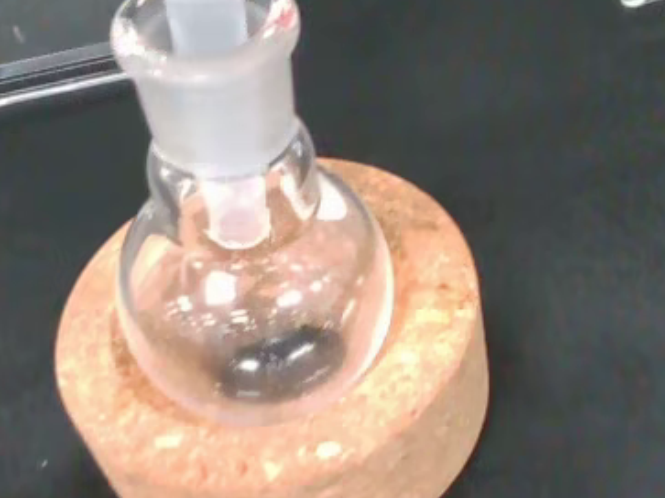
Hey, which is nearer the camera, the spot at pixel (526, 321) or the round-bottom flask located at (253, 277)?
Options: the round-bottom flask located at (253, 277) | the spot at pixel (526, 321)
the round-bottom flask located at (253, 277)
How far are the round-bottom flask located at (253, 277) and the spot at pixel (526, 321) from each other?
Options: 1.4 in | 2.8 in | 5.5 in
2.8 in
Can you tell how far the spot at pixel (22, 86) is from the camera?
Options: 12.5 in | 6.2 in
12.5 in
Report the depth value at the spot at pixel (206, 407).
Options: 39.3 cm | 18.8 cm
18.8 cm
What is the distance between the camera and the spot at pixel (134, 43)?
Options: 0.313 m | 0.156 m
0.156 m
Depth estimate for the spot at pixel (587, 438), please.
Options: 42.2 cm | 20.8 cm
20.8 cm
